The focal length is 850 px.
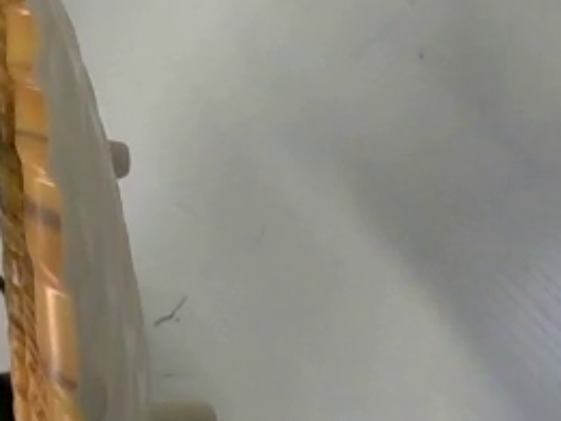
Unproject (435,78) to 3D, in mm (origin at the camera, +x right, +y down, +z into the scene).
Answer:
(61, -52, 357)

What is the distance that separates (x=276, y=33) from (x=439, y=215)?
137 mm

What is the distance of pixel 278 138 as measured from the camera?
1.422ft

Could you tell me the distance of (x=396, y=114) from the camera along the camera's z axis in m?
0.374

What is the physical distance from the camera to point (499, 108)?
1.095ft

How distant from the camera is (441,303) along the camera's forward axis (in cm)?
35.3

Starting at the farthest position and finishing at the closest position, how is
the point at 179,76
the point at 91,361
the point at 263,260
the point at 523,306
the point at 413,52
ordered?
the point at 179,76 → the point at 263,260 → the point at 413,52 → the point at 523,306 → the point at 91,361

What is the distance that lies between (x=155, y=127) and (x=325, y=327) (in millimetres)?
186

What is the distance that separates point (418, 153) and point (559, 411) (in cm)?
11.8

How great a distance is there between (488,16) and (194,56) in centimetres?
19.9

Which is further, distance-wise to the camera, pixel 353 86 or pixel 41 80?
pixel 353 86

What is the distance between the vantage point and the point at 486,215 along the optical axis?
337mm

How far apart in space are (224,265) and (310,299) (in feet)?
0.239

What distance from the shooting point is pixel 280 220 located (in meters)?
0.432

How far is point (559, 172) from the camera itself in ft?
1.029

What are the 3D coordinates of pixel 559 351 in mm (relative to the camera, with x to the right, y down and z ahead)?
(100, 51, 312)

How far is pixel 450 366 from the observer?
0.350 meters

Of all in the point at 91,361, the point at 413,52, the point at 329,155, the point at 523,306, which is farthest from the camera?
the point at 329,155

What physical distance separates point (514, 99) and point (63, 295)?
0.269 m

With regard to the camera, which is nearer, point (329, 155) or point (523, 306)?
point (523, 306)

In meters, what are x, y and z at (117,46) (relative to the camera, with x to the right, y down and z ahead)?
(-0.107, -0.106, 0.560)

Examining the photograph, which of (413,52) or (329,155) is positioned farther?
(329,155)

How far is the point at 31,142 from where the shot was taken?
3.67 inches
